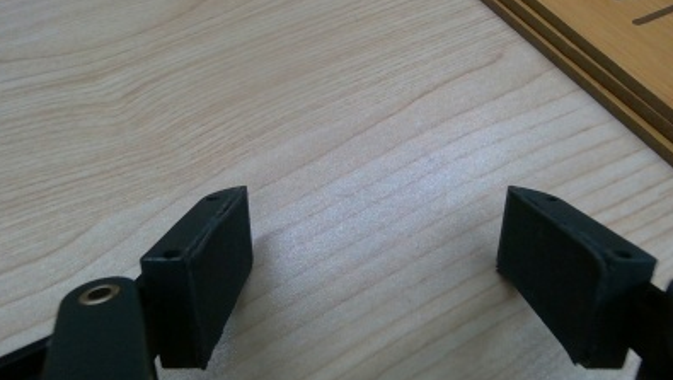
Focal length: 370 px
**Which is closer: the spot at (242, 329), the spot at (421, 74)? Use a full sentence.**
Of the spot at (242, 329) and the spot at (421, 74), the camera is closer to the spot at (242, 329).

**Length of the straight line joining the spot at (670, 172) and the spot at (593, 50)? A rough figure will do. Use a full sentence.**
distance from the spot at (670, 172) to the spot at (593, 50) is roughly 51 millimetres

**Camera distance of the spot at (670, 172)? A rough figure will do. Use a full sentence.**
Looking through the camera, the spot at (670, 172) is about 117 millimetres away.

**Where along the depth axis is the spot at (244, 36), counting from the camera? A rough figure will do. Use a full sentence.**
Relative to the camera, the spot at (244, 36) sits at a depth of 150 millimetres.

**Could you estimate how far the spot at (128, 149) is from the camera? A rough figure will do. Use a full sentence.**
From the lens, the spot at (128, 149) is about 121 millimetres away.

